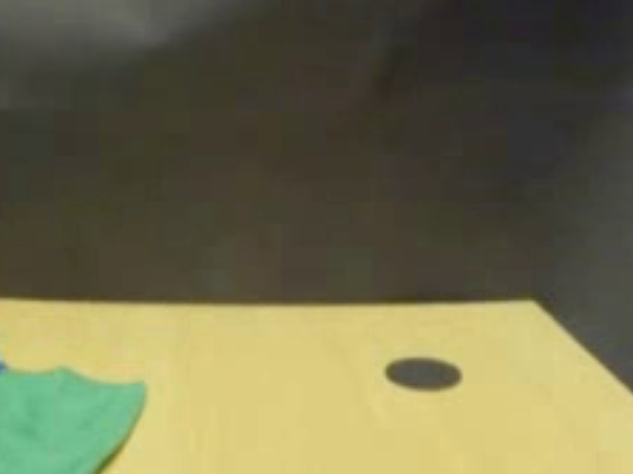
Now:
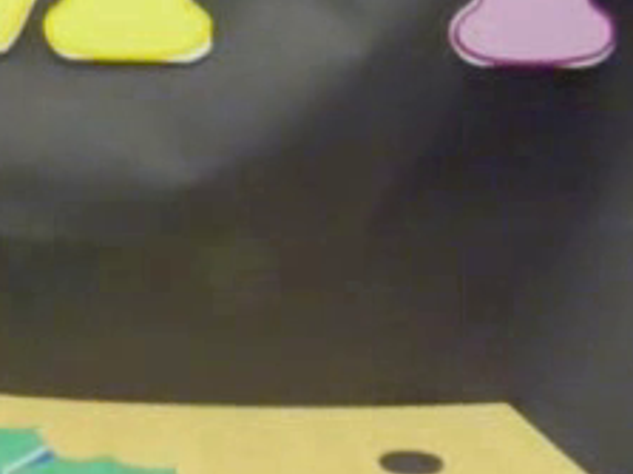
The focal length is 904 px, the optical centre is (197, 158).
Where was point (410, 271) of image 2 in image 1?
[419, 147]
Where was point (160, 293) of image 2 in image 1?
[129, 176]
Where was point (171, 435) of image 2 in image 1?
[144, 341]
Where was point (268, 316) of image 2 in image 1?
[255, 201]
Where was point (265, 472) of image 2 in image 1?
[250, 386]
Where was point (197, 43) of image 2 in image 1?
out of view
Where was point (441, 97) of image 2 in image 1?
out of view
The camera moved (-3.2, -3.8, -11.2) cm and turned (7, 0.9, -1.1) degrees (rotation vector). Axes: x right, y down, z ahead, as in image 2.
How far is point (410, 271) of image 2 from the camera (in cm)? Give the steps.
Match in image 1: (419, 147)
Lens distortion: too large to triangulate
Depth by eye ≈ 80.3 cm
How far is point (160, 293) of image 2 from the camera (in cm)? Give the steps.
Match in image 1: (129, 176)
Lens distortion: too large to triangulate
Depth by eye ≈ 81.2 cm
